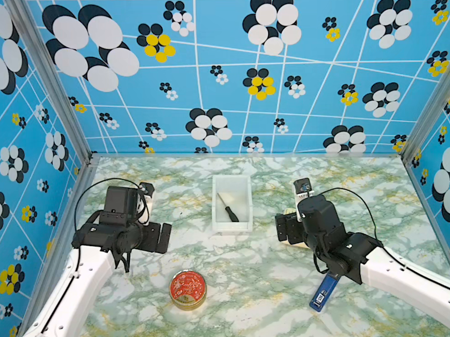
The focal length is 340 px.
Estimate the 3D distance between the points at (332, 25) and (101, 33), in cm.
63.0
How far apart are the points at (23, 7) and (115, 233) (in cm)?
68.2
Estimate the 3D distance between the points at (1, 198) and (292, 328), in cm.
78.9
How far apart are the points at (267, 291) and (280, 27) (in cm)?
72.2
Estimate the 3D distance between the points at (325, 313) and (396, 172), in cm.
58.7
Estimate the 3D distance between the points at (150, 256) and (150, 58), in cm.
57.4
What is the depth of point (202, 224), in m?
1.038
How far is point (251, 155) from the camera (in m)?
1.249
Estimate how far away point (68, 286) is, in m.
0.483
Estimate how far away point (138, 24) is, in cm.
91.0
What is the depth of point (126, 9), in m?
0.880
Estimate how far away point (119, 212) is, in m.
0.619
